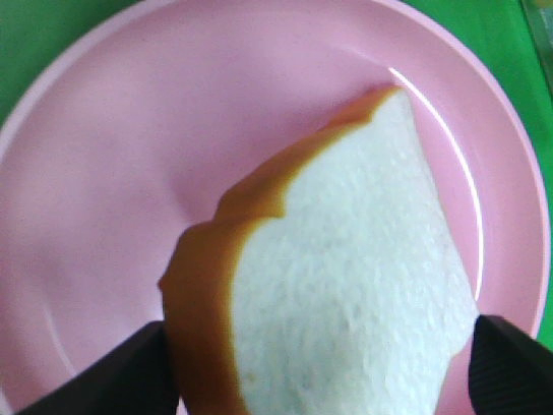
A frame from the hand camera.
[request] In comparison with the bread slice @ column 303, row 414, is the plate @ column 125, row 142 positioned left or right in the photo? Format: JSON
[reply] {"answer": "left"}
[request] Up or down in the image: which way must the plate @ column 125, row 142 move to reach the bread slice @ column 303, row 414? Format: JSON
[reply] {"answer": "down"}
[request] depth check: moving the plate @ column 125, row 142 to the bread slice @ column 303, row 414, does it go closer to the camera or farther from it? Format: JSON
[reply] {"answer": "closer"}
